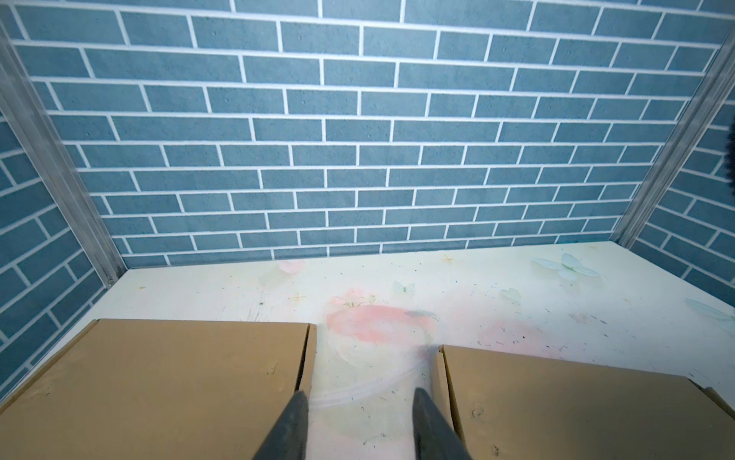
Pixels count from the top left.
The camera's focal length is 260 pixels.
Query: Left of the end effector or right of it, where's the cardboard box at (x=177, y=390)?
Result: Left
Query: Tell me the along-axis distance from the gripper's tips to the cardboard box at (x=177, y=390). I need it in m. Roughly is fine.
Result: 0.12 metres
